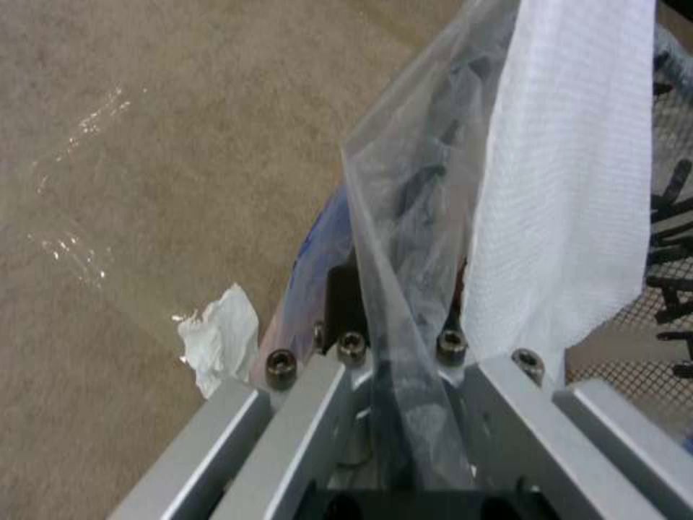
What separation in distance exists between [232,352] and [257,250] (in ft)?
0.376

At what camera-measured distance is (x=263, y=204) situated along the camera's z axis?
0.515 metres

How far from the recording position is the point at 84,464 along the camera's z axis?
0.358 m

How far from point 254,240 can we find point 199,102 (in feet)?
0.692

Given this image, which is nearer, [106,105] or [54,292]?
[54,292]

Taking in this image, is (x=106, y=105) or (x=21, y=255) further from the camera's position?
(x=106, y=105)

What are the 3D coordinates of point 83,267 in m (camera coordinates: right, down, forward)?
(-0.321, 0.008, 0.428)

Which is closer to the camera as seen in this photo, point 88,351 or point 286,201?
point 88,351

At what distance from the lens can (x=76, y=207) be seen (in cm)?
45.4

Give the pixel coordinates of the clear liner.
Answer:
(404, 202)

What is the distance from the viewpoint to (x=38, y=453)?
0.353 metres

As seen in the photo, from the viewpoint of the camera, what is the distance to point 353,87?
64.9cm

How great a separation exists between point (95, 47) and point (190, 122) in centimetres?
18.4

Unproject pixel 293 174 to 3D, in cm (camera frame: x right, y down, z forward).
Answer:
(-8.1, -9.8, 54.7)

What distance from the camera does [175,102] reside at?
55.0 cm

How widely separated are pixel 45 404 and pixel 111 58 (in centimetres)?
40.2

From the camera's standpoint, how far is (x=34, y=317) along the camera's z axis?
1.304 feet

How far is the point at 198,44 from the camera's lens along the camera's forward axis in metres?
0.605
